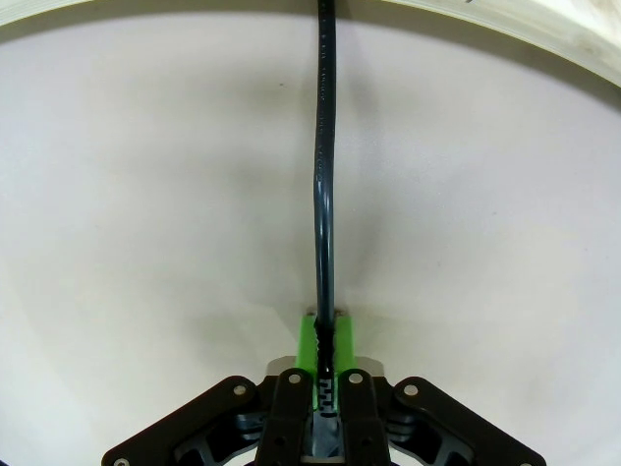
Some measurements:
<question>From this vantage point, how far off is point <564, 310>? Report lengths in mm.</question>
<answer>152 mm.</answer>
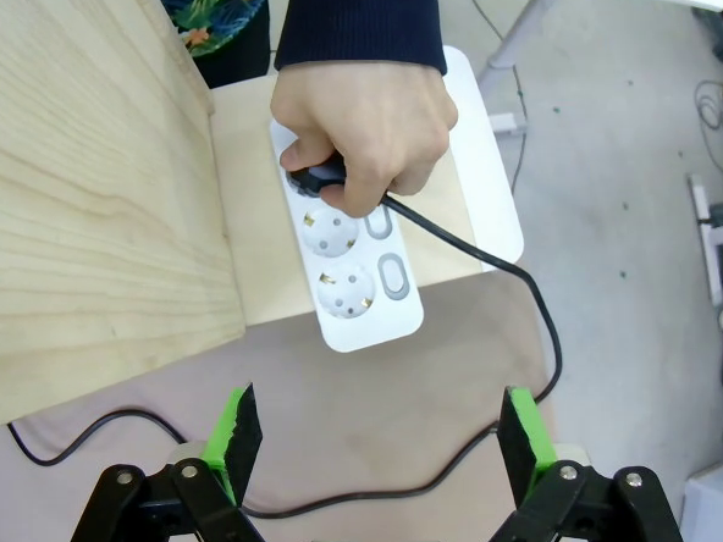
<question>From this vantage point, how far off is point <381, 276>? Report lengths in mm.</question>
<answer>293 mm.</answer>
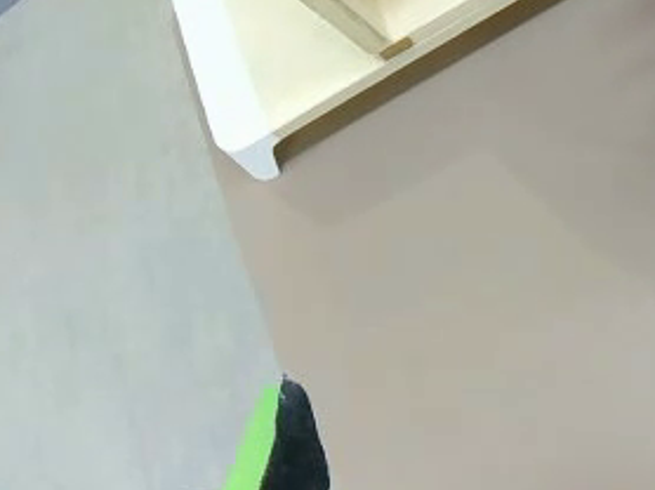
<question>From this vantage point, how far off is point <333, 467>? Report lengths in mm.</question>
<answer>550 mm.</answer>
